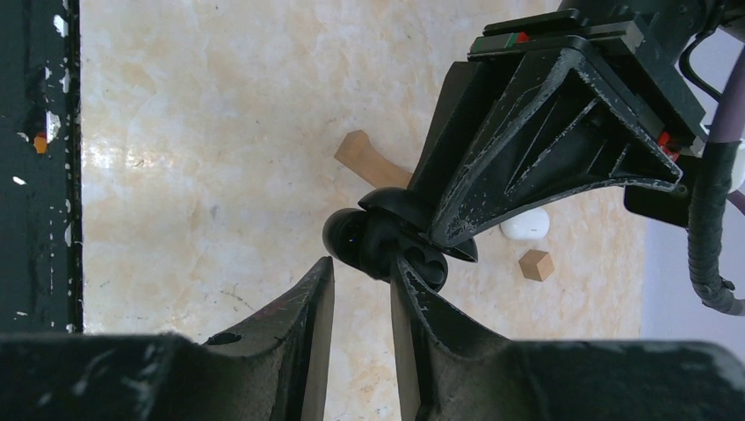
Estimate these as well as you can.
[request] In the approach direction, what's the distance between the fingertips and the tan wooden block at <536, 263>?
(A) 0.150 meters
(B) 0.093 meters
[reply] A
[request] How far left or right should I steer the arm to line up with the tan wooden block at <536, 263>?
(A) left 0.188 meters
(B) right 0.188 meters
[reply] B
